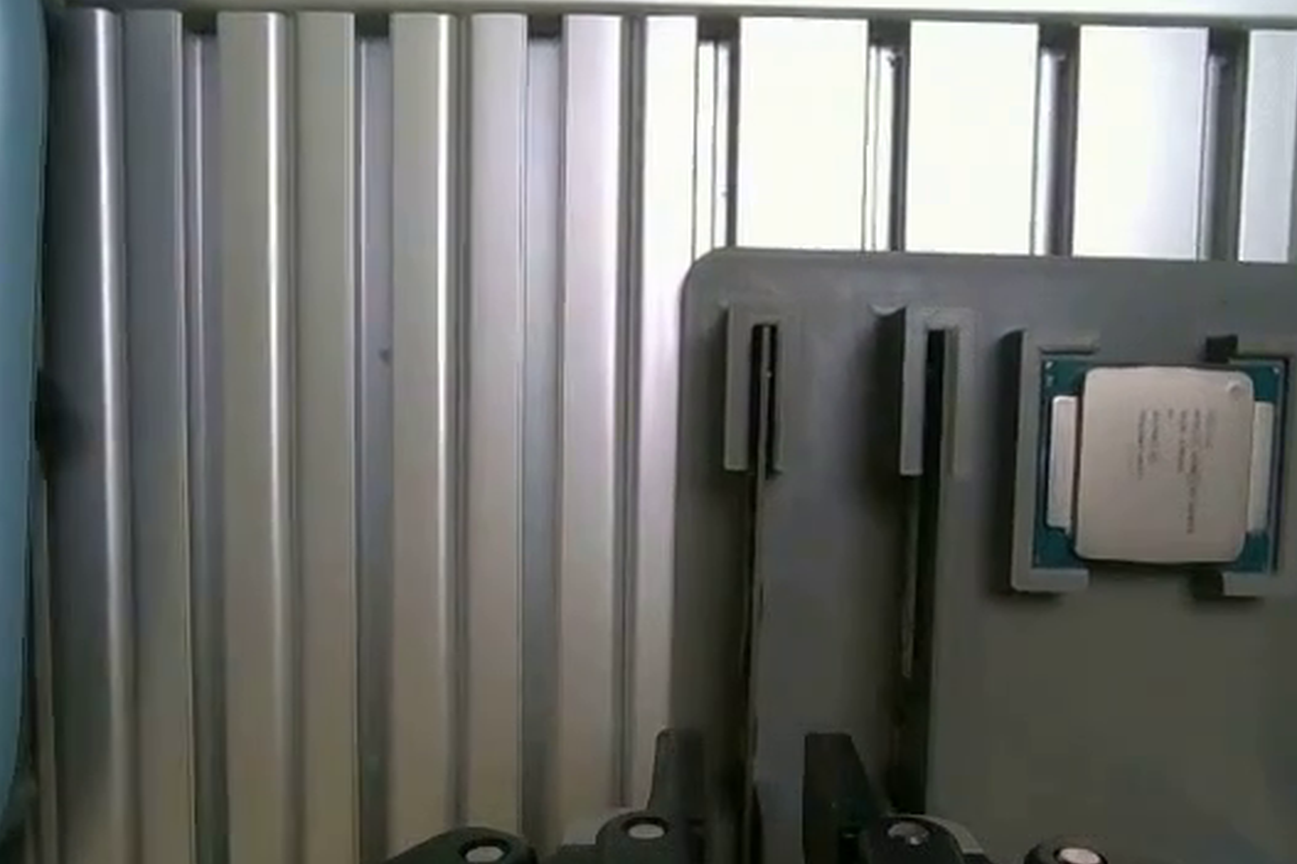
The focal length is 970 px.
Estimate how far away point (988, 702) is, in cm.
22.6
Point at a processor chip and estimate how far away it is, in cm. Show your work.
Pixel: (1170, 478)
Opposite edges: (1166, 368), (1166, 562)
Apparent size = 562 − 368 = 194 px
Actual size ≈ 4.2 cm
Depth = focal length × actual size ÷ apparent size = 970 × 4.2 ÷ 194 = 21.0 cm
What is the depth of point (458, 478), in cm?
23.4
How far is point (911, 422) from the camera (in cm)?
20.1
